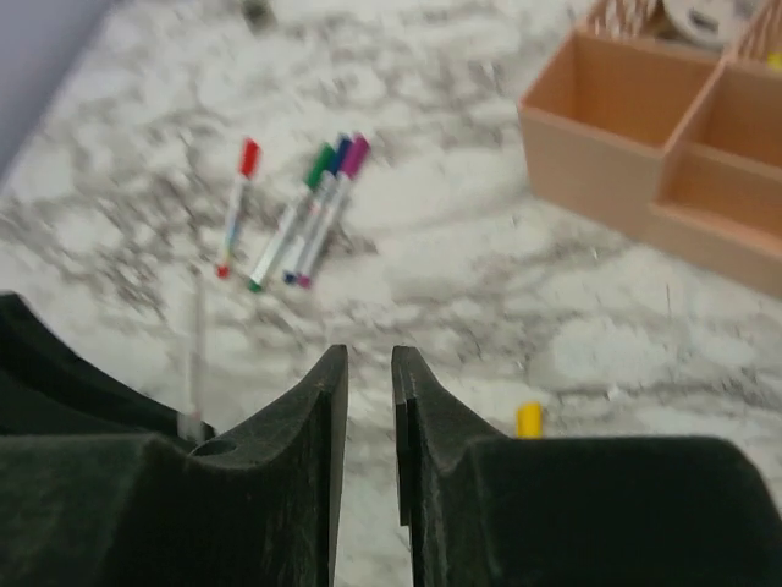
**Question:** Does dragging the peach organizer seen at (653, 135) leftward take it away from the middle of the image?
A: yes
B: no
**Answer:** B

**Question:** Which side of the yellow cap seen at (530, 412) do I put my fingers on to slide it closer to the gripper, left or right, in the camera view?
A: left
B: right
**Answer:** B

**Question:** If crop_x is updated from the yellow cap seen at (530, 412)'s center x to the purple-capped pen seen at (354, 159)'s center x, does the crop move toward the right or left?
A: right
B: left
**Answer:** B

